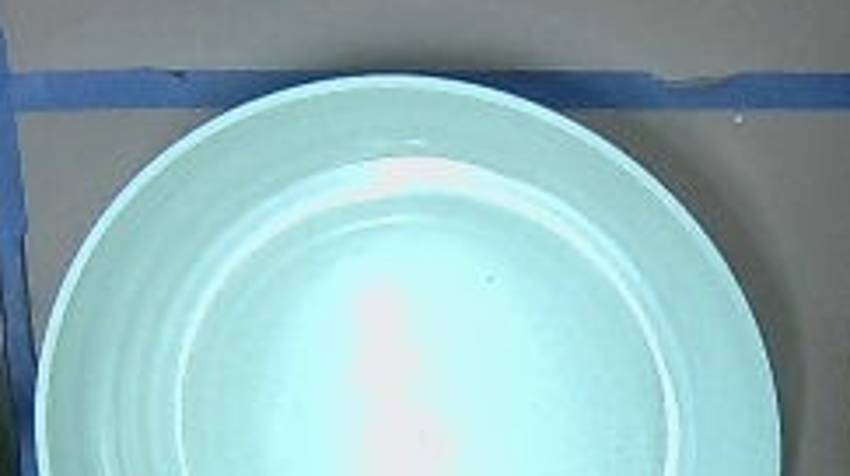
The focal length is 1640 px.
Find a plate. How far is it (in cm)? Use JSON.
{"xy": [414, 442], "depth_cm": 44.8}
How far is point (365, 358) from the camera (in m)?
0.442
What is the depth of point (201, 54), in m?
0.428
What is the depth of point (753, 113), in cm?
42.8
